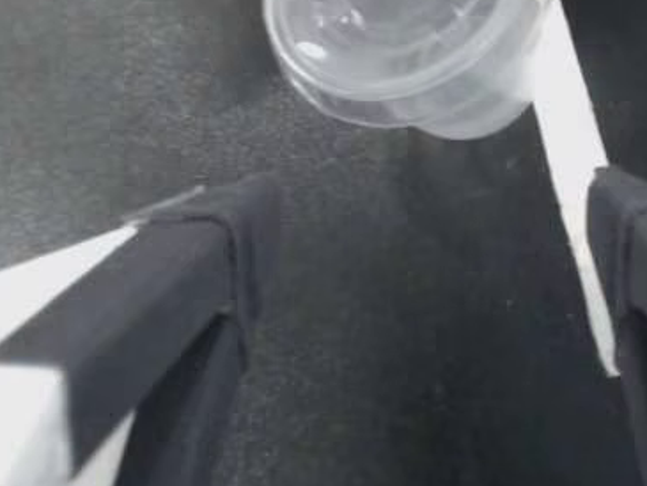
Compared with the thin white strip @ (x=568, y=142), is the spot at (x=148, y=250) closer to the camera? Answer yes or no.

Yes.

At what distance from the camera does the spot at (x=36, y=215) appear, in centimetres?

Estimated at 21.4 centimetres.

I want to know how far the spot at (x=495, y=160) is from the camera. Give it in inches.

7.0 inches.

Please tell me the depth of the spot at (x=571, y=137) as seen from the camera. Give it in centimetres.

I'd say 17.3 centimetres.

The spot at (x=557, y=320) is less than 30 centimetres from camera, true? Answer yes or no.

Yes.

